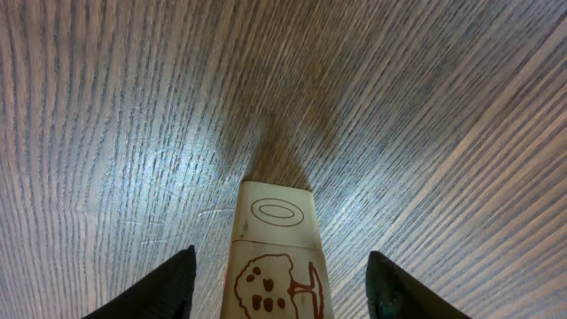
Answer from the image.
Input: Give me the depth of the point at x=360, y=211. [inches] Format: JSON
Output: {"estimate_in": 4.9}
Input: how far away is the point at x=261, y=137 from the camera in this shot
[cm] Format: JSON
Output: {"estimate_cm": 10.5}
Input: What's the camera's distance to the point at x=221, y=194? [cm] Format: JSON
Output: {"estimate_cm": 12.0}
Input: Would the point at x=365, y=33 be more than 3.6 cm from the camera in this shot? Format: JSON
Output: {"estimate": true}
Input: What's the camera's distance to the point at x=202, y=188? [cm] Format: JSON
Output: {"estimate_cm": 11.8}
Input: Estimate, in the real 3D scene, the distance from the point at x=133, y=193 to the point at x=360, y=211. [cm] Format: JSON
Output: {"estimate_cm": 9.7}
